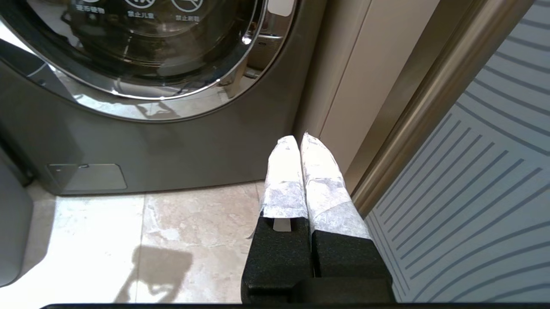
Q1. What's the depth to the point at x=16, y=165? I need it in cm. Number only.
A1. 64.2

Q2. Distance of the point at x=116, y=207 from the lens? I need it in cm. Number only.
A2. 75.1

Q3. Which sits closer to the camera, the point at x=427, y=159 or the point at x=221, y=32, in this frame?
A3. point at x=427, y=159

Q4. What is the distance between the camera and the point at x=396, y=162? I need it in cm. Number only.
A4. 33.8

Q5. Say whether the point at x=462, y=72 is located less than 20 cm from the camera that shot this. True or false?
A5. false

